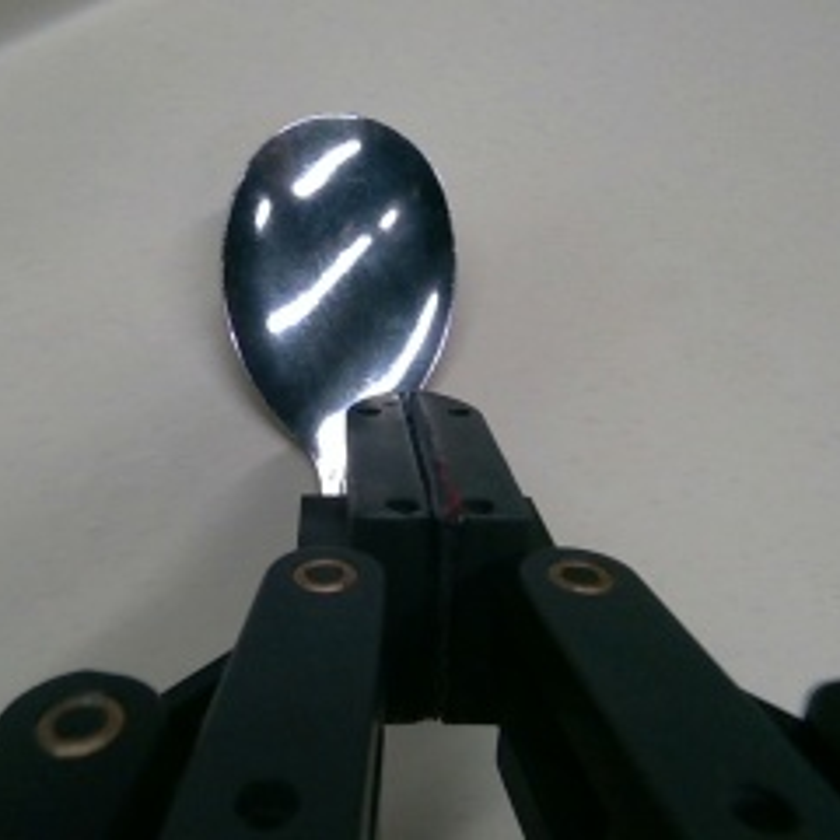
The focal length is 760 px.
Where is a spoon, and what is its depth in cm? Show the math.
Position in the image: (341, 253)
Edges: (225, 304), (449, 304)
Size in the image = 449 - 225 = 224 px
Actual size ≈ 3.0 cm
Depth = focal length · actual size / size in the image = 760 · 3.0 / 224 = 10.2 cm
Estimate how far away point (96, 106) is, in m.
0.139
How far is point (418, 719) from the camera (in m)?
0.077
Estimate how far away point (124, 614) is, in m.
0.104
